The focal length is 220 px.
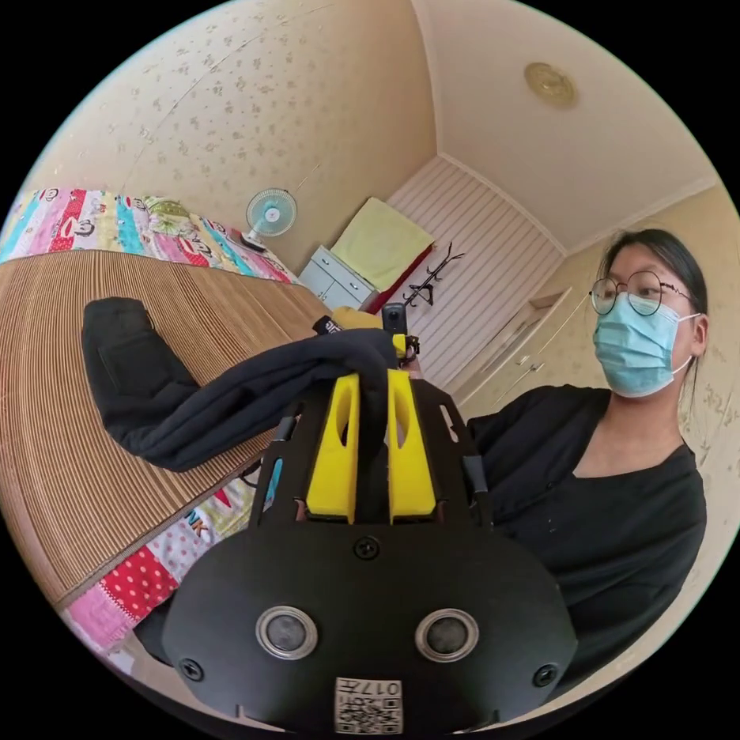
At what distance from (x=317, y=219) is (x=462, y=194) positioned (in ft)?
8.040

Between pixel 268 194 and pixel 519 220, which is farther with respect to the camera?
pixel 519 220

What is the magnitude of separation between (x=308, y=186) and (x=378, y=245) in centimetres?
136.3

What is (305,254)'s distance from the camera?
10.178 feet

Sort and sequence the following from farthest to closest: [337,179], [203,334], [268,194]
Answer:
[337,179], [268,194], [203,334]

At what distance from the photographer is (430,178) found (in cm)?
299.4

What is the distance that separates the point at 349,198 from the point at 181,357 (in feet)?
11.020

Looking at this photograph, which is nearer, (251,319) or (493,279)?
(251,319)

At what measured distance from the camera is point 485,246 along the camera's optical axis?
2981mm

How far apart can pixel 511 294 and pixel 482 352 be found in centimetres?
106.6

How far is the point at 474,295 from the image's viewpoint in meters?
3.205

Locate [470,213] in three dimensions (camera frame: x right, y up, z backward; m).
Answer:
(1.617, 2.583, -2.934)

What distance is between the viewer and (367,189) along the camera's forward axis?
2.824 meters

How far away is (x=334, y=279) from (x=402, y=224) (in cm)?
133.9

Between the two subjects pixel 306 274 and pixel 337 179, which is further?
pixel 306 274

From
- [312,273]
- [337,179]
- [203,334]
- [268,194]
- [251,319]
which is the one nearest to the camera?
[203,334]

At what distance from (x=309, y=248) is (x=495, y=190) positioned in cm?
329.9

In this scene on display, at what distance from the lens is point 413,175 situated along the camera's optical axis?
306.8cm

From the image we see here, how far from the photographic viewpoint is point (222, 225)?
5.629 feet

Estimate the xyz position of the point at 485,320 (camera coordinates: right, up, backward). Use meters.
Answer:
(1.846, 0.803, -3.240)

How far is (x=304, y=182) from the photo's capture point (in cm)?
202.7

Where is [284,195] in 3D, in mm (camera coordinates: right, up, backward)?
(-804, 1612, -1620)

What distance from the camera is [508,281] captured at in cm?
299.2
